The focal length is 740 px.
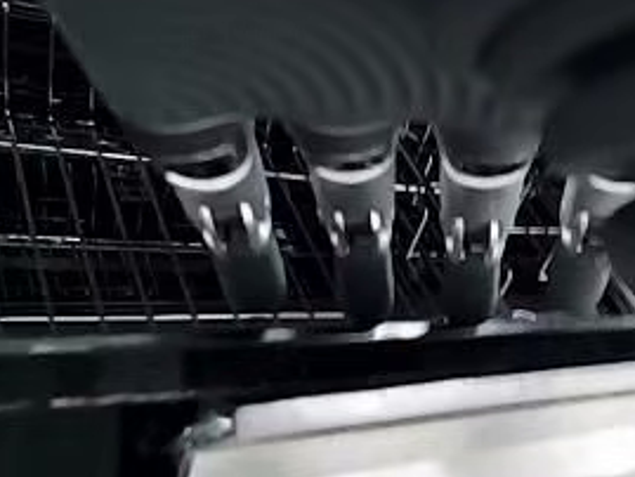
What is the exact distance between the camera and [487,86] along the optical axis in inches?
3.20

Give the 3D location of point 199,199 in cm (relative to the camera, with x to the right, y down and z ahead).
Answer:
(-2.0, -0.6, 14.2)

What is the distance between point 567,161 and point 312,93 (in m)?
0.03

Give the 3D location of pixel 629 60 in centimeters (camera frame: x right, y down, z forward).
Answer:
(2.6, -1.5, 6.4)

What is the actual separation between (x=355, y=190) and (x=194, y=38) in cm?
6.8

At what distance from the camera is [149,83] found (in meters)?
0.10

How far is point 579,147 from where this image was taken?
0.244 ft

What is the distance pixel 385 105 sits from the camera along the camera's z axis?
9.0 cm

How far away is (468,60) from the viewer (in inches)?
3.08

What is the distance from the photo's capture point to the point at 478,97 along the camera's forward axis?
0.08 meters

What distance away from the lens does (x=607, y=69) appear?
0.218ft

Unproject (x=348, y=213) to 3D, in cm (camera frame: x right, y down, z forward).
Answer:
(0.6, -0.5, 15.8)

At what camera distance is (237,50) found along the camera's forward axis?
0.09 metres

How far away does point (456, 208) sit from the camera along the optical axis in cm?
15.4
